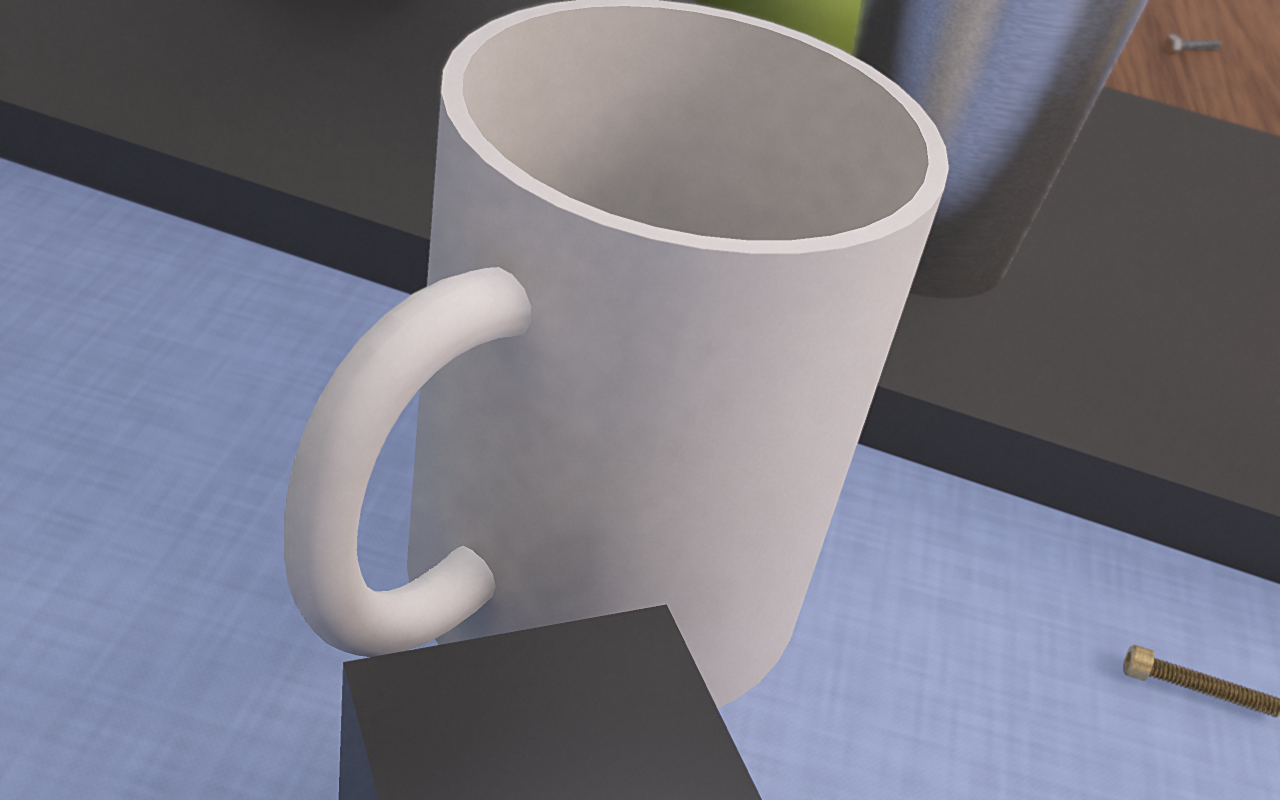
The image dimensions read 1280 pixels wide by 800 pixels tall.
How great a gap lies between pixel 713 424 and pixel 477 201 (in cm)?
4.5

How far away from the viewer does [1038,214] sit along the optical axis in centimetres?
36.7

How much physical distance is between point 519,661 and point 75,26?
0.261m

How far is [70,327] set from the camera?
296 mm

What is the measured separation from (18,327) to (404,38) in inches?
5.67

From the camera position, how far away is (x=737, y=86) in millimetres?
239

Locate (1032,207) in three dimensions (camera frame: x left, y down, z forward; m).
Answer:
(-0.090, -0.044, 0.318)

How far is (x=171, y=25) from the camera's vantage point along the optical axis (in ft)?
1.223

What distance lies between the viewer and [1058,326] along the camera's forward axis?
1.072ft

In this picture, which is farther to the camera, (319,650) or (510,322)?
(319,650)

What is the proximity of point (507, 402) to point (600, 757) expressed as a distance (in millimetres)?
55

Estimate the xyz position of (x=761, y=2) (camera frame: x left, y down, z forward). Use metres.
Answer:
(-0.033, -0.107, 0.371)

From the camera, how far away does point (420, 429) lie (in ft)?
0.763

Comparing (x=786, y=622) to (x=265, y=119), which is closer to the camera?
(x=786, y=622)

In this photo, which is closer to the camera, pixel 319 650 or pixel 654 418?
pixel 654 418

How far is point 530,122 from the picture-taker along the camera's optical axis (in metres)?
0.234

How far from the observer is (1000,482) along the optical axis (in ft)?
0.990
